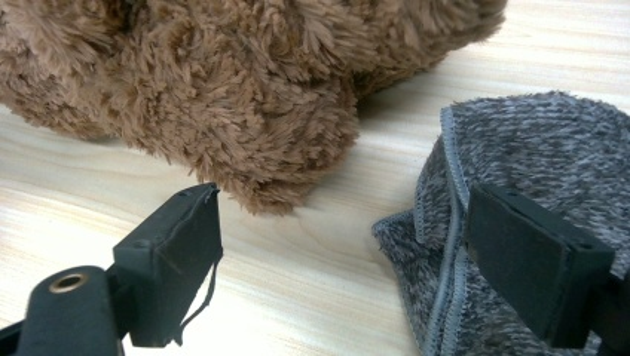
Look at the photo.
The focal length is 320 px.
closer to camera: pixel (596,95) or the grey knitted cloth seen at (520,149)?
The grey knitted cloth seen at (520,149) is the nearer one.
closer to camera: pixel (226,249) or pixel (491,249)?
Pixel (491,249) is the nearer one.
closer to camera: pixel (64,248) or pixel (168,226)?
Pixel (168,226) is the nearer one.
